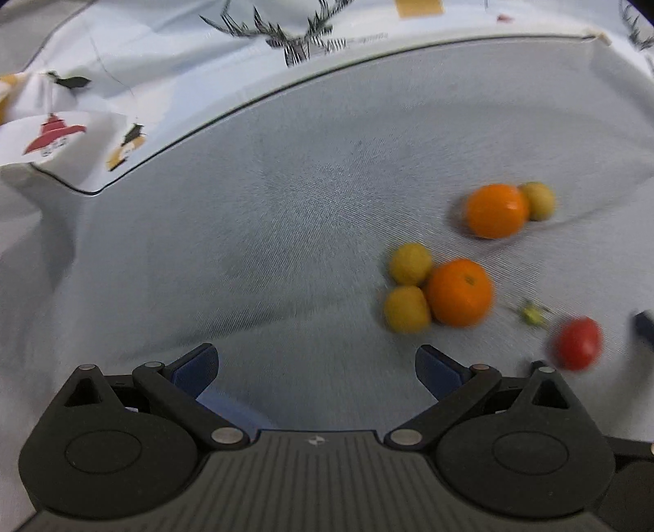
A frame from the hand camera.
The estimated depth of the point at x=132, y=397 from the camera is 7.9 cm.
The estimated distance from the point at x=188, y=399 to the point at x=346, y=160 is 18.3 cm.
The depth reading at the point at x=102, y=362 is 19.2 cm.
